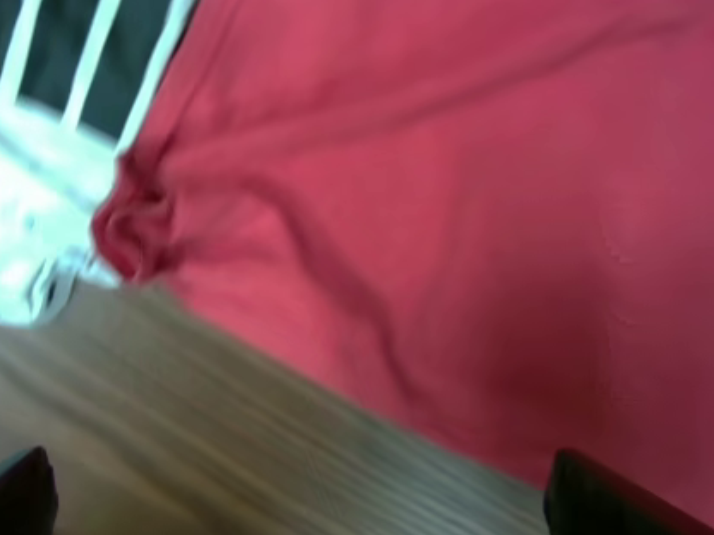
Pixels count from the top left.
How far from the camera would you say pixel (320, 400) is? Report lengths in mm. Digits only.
314
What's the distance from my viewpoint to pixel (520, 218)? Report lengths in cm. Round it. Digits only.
28
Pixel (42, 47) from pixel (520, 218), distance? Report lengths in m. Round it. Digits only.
0.23
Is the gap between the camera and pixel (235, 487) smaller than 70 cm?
yes
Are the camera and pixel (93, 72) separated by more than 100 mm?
yes
